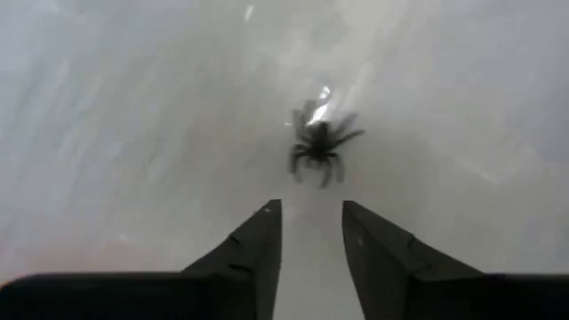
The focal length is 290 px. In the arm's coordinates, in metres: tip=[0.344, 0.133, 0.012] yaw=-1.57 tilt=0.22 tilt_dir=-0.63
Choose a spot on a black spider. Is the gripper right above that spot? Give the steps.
Black spider: pixel (316, 148)
Going straight down, the gripper lands at: (304, 199)
Offset right in the image ≈ 0.005 m
Offset up in the image ≈ 0.022 m
Image right, in the arm's axes = (cos(yaw), sin(yaw)) = (cos(-1.57), sin(-1.57)) = (0.001, -1.000)
Image up, in the arm's axes = (-sin(yaw), cos(yaw)) = (1.000, 0.001)
Move = offset right × image right + offset up × image up = 0.005 × (0.001, -1.000) + 0.022 × (1.000, 0.001) = (0.022, -0.005) m
Goal = tip + move = (0.344, 0.133) + (0.022, -0.005) = (0.366, 0.128) m
Distance to move = √(0.022² + (-0.005)²) = 0.023 m
Lined up (within 0.02 m)? 0.023 ≥ 0.02, so no
